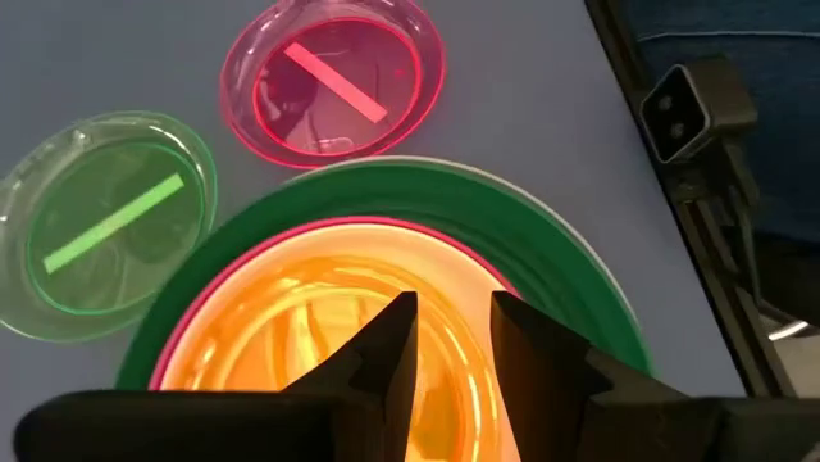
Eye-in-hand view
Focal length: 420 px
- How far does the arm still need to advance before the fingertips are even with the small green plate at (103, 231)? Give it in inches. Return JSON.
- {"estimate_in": 6.4}
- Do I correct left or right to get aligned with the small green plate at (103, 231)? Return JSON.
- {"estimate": "left"}
